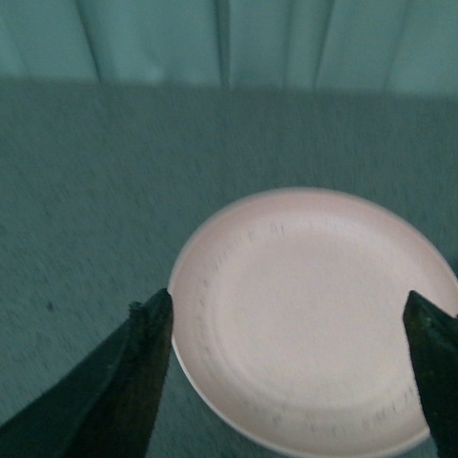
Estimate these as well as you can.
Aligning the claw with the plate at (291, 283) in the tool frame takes 27 mm right and 130 mm down.
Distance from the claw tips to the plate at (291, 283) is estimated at 222 mm.
